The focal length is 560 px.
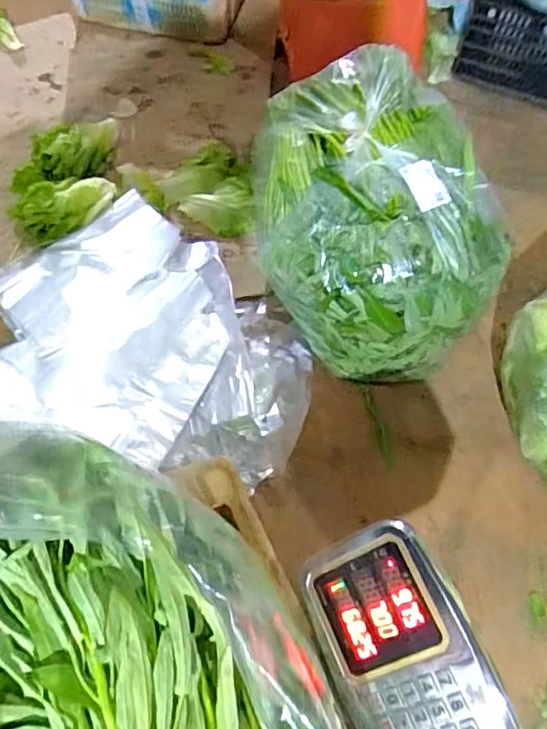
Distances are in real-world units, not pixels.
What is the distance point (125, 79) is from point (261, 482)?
1.06m

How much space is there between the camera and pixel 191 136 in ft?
4.35

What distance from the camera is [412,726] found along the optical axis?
53.0 centimetres

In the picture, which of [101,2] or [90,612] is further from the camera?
[101,2]

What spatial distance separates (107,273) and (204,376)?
0.984ft

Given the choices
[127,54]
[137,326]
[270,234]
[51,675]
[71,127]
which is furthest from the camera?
[127,54]

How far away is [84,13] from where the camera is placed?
1.49 metres

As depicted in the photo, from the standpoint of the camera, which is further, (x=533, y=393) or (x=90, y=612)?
(x=533, y=393)

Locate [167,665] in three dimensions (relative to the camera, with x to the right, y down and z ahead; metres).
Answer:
(-0.087, 0.245, 0.455)

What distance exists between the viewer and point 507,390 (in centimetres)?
97.9

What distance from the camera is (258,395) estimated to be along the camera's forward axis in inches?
39.48

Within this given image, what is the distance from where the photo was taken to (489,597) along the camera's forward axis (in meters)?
0.92

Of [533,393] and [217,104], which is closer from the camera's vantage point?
[533,393]

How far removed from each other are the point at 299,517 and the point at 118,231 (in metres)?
0.67

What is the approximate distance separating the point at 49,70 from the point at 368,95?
2.779ft

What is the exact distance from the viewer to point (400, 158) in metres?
0.80

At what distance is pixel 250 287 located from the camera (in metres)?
1.18

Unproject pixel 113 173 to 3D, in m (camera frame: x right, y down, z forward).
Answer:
(-0.343, -0.409, 1.197)

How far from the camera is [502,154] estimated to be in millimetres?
1547

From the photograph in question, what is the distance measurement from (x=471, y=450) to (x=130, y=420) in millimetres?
650

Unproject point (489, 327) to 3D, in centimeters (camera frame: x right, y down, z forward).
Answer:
(43.6, -7.4, 112.5)

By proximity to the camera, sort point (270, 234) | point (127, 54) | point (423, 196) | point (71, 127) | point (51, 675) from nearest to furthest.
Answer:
1. point (51, 675)
2. point (423, 196)
3. point (270, 234)
4. point (71, 127)
5. point (127, 54)

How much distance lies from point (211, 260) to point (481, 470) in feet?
2.16
